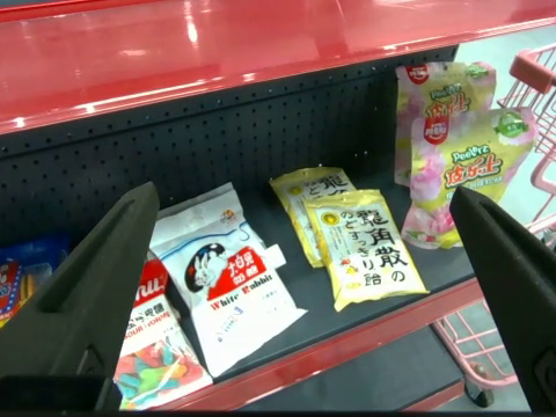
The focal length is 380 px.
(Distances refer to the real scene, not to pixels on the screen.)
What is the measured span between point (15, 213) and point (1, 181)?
2.01 inches

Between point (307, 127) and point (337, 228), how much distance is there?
0.170 m

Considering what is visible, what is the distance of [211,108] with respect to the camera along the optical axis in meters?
0.523

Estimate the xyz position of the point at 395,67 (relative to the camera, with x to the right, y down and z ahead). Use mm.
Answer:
(183, -218, 592)

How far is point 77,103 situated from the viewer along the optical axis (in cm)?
14.6

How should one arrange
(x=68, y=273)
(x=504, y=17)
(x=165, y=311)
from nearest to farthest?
(x=68, y=273)
(x=504, y=17)
(x=165, y=311)

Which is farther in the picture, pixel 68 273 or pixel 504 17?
pixel 504 17

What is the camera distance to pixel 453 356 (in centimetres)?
83.9

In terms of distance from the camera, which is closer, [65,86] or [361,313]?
[65,86]

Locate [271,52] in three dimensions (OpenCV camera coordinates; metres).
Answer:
(-0.003, -0.067, 0.165)

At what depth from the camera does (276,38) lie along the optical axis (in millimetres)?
164

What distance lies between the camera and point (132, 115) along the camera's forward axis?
1.593 ft

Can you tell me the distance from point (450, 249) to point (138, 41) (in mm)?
543

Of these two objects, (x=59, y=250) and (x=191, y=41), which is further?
(x=59, y=250)

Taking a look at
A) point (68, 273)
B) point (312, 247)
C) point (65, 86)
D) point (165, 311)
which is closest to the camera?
point (68, 273)

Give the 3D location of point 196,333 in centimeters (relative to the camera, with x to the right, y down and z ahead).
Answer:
(-10.3, 15.7, 47.6)

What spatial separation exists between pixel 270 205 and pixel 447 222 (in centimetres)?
26.8

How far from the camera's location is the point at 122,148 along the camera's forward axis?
0.506 metres

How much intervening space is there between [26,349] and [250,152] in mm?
538

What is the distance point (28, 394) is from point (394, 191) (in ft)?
2.049

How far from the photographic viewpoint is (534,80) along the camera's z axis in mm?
540

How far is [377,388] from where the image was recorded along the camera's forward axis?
0.797 meters

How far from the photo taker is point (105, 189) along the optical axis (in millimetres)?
531
